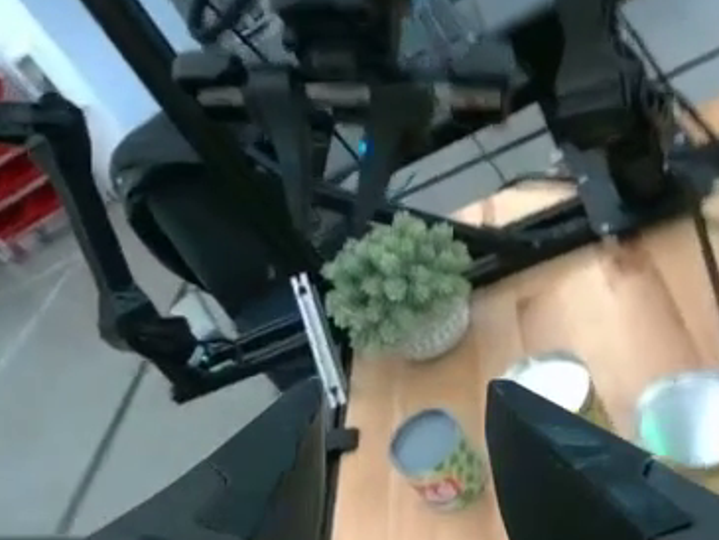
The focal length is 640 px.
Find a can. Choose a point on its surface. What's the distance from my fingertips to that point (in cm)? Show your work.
Where the fingertips would meet: pixel (416, 401), depth ≈ 10.9 cm
Can: pixel (434, 456), depth ≈ 50.3 cm
Forward = object depth - fingertip depth = 50.3 - 10.9 = 39.4 cm
Right of the fingertips ≈ 5.2 cm
Down from the fingertips ≈ 11.0 cm
Straight-line distance = sqrt(forward^2 + right^2 + down^2) = sqrt(39.4^2 + 5.2^2 + 11.0^2) = 41.2 cm
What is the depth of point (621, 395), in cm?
51.8
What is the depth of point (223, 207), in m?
1.740
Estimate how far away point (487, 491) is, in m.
0.518
